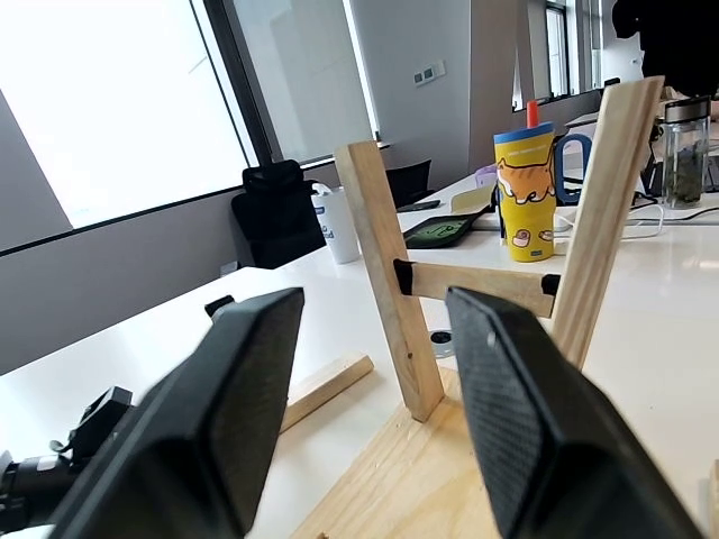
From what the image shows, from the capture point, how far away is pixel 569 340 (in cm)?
18.1

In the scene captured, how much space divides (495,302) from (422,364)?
0.20 m

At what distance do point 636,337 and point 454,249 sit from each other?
16.40 inches

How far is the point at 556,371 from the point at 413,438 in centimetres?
21.8

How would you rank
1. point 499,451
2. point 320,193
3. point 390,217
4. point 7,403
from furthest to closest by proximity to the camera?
point 320,193 > point 7,403 > point 390,217 > point 499,451

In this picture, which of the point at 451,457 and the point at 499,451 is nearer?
the point at 499,451

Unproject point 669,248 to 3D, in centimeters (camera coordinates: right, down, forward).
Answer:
(43.7, -5.4, 49.1)

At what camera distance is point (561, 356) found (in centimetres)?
6.6

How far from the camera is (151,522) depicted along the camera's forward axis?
0.166 feet

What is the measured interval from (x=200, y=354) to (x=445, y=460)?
215 mm

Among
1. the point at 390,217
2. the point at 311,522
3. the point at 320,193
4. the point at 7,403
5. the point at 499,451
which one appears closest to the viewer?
the point at 499,451

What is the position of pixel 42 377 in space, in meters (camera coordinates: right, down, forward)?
(-0.569, 0.162, 0.596)

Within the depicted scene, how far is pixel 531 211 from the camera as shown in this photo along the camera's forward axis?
0.53m

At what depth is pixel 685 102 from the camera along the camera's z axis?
56.6 centimetres

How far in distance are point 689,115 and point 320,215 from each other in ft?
2.30

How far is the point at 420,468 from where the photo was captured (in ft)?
0.76

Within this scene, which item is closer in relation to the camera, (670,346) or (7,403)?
(670,346)

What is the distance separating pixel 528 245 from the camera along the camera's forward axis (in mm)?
557

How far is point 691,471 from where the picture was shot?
0.21 m

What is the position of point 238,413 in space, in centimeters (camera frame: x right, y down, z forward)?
(-2.4, 2.4, 6.4)

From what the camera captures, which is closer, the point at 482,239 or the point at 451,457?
the point at 451,457

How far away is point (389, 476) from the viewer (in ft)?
0.76

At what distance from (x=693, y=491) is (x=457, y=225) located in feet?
2.49
